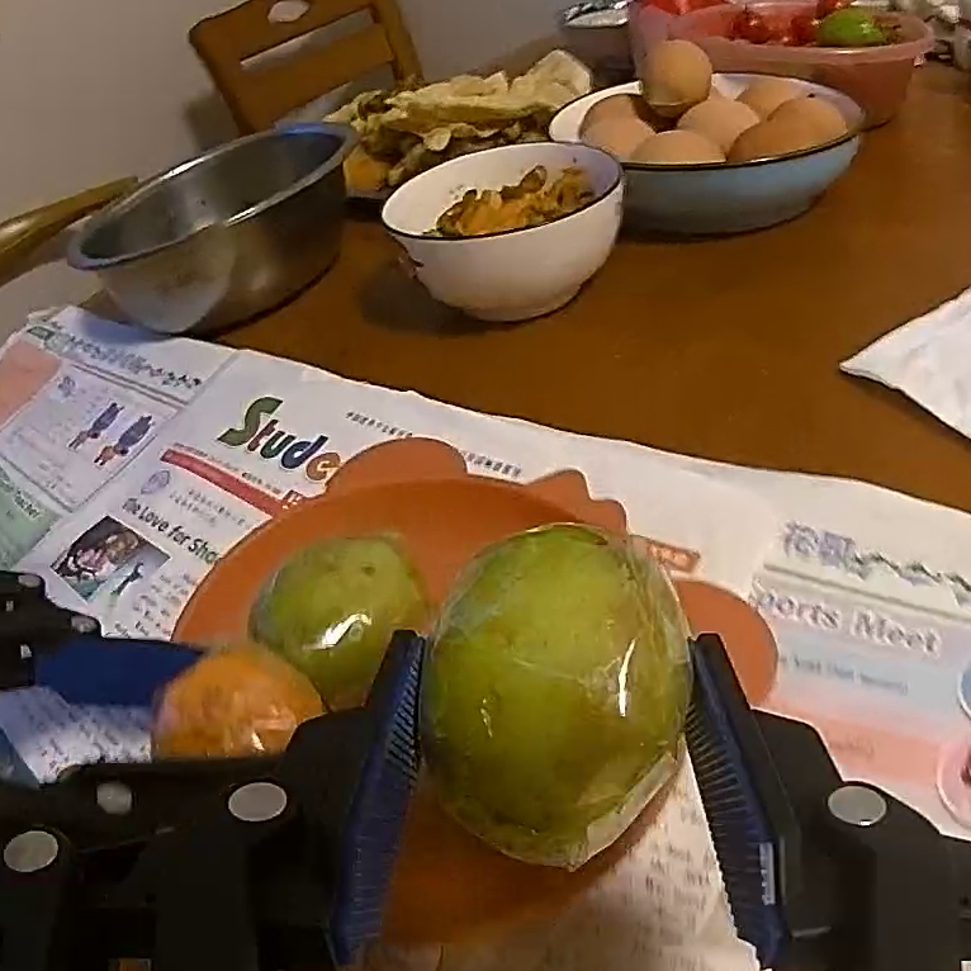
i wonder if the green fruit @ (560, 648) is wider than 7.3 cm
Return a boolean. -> false
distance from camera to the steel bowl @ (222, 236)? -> Roughly 35.0 cm from the viewpoint.
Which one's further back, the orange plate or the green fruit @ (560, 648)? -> It would be the orange plate.
